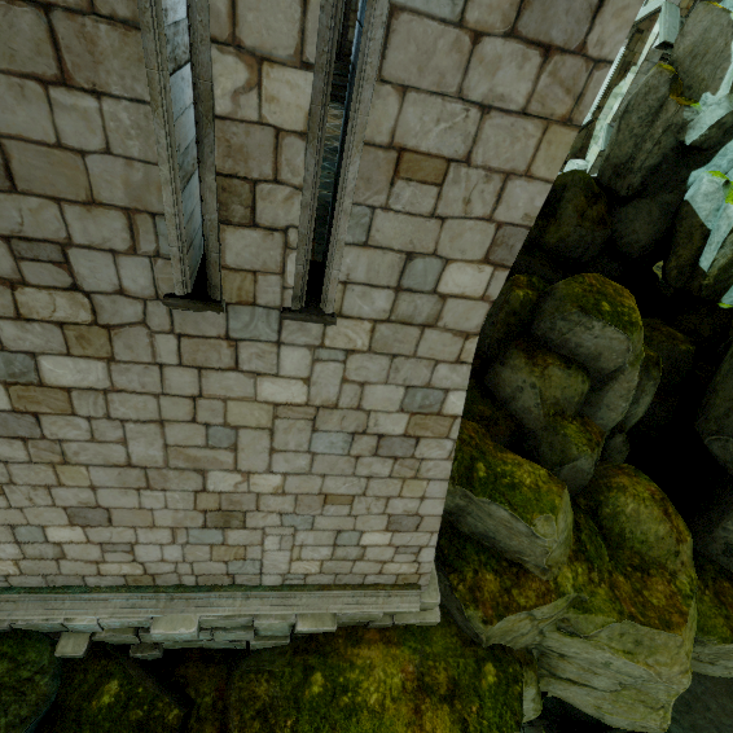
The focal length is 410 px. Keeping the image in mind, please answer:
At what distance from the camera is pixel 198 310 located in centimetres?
361

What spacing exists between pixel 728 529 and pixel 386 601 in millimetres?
7810

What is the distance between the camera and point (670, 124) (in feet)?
40.8

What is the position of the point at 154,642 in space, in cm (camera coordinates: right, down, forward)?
(-324, 423, 623)

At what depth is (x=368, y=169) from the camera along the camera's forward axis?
2937 mm

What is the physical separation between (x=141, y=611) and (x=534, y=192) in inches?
275

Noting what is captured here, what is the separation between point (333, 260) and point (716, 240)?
46.3ft

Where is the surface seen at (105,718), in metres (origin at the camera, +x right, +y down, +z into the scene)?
(-3.43, 4.63, 5.34)

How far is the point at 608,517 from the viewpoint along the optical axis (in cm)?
870

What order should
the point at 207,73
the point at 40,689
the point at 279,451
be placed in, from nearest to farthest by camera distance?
1. the point at 207,73
2. the point at 279,451
3. the point at 40,689

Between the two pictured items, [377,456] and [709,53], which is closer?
[377,456]

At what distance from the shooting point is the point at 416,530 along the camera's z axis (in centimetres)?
577

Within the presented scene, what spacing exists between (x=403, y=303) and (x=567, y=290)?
6.85 metres

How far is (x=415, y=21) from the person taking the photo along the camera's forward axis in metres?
2.41

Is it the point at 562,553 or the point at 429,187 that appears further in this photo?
the point at 562,553

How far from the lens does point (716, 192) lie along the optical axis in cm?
1219

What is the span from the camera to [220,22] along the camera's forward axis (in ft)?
7.70

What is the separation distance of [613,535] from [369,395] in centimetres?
737

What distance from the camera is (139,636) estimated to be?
6.02 metres

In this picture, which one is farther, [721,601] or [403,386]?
[721,601]

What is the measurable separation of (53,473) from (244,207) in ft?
12.1

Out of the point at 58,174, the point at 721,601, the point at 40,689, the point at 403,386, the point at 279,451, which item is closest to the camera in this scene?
the point at 58,174

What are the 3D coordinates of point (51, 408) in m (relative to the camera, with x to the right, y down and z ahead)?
(-3.05, 0.41, 3.99)
